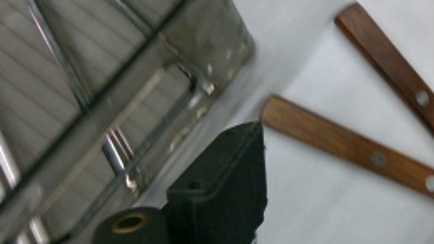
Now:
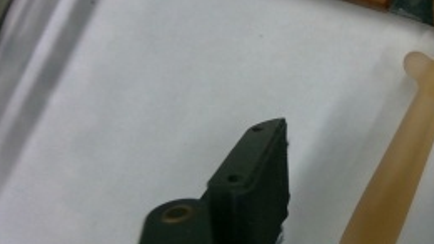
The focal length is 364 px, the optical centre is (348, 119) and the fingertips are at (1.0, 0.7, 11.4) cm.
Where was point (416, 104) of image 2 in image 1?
out of view
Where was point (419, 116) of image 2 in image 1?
out of view
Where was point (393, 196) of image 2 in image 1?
out of view
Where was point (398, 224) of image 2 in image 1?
out of view
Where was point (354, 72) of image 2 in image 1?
[413, 242]
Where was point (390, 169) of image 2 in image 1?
out of view
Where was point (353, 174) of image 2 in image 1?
out of view
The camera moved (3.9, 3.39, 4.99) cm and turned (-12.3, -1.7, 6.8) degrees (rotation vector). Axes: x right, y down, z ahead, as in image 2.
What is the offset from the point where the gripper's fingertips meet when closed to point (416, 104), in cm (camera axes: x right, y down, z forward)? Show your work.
Same point in image 1: out of view, so can't triangulate
Depth by eye ≈ 12.2 cm
Right of the camera = (x − centre x) × depth ÷ focal length = (416 − 348) × 12.2 ÷ 364 = 2.3 cm
Down from the camera = (y − centre y) × depth ÷ focal length = (104 − 119) × 12.2 ÷ 364 = -0.5 cm
Offset = (right, down, depth) − fingertips = (2.3, -0.5, 12.2) − (1.0, 0.7, 11.4) = (1.3, -1.2, 0.8) cm
Is that point where the fingertips would close? maybe
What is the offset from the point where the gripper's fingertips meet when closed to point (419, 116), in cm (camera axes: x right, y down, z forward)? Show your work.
Same point in image 1: out of view, so can't triangulate
Depth by eye ≈ 12.2 cm
Right of the camera = (x − centre x) × depth ÷ focal length = (419 − 348) × 12.2 ÷ 364 = 2.4 cm
Down from the camera = (y − centre y) × depth ÷ focal length = (116 − 119) × 12.2 ÷ 364 = -0.1 cm
Offset = (right, down, depth) − fingertips = (2.4, -0.1, 12.2) − (1.0, 0.7, 11.4) = (1.4, -0.8, 0.8) cm
Is that point where the fingertips would close? maybe
